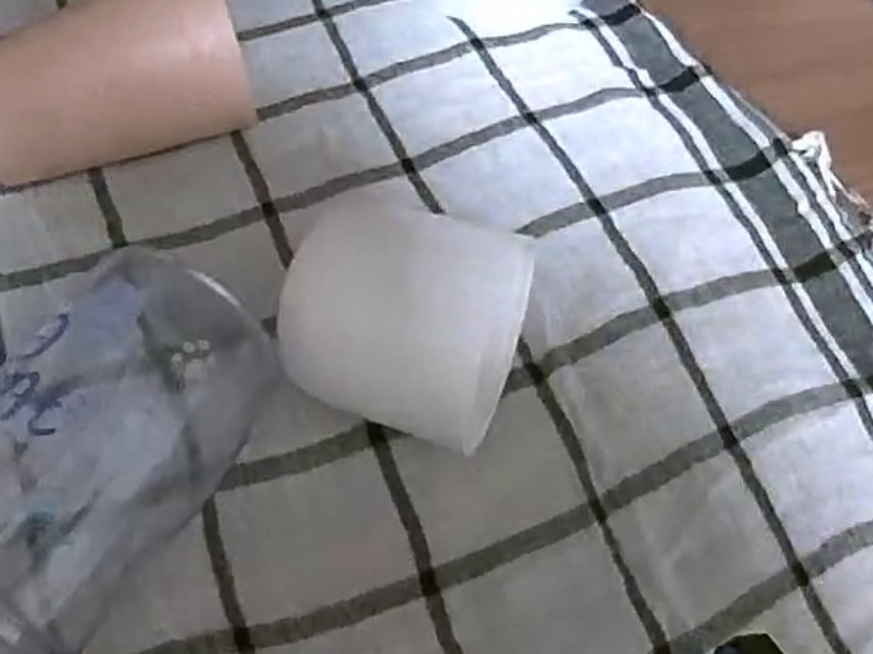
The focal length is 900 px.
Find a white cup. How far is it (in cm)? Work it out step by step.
Pixel: (405, 303)
Edges: (286, 282), (513, 351)
Size in the image = √((513 − 286)² + (351 − 282)²) = 237 px
Physical size ≈ 6.7 cm
Distance = focal length × physical size / size in the image = 900 × 6.7 / 237 = 25.4 cm
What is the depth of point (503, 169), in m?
0.347
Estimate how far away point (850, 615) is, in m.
0.249
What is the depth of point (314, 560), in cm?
26.9
